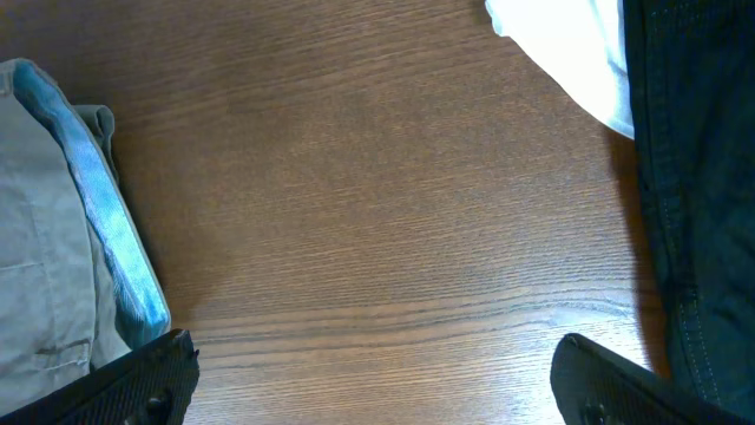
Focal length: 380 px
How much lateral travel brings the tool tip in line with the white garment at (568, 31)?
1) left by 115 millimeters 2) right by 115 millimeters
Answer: 2)
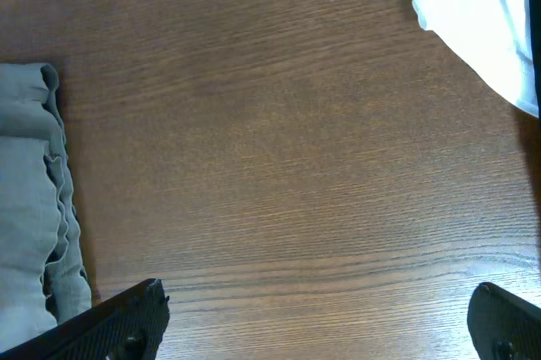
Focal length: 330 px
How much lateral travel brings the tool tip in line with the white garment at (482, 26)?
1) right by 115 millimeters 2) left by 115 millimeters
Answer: 1)
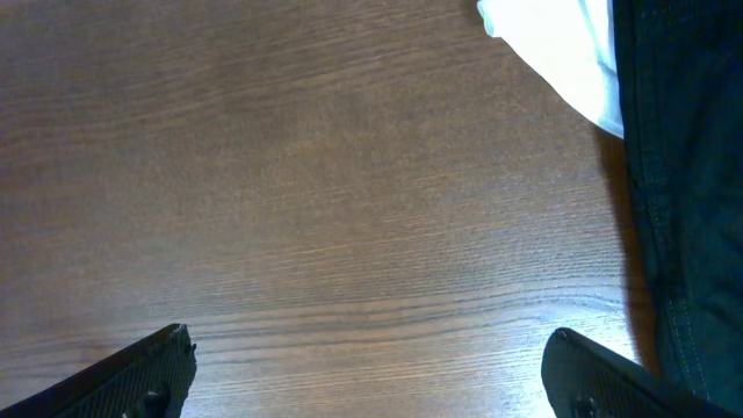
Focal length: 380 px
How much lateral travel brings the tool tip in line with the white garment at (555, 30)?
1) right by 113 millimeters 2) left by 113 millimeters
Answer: 1)
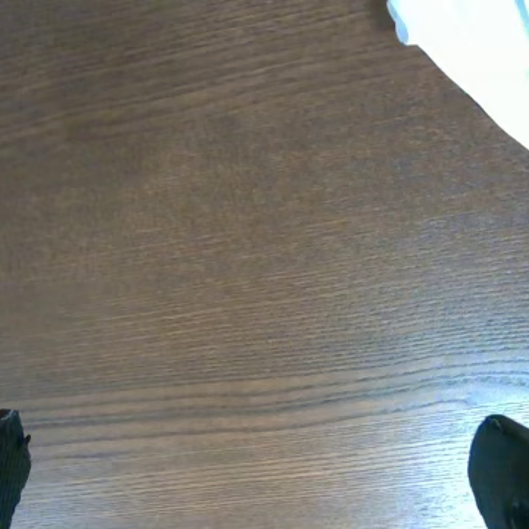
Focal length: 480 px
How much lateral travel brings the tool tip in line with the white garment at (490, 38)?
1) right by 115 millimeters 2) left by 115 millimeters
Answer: 1)
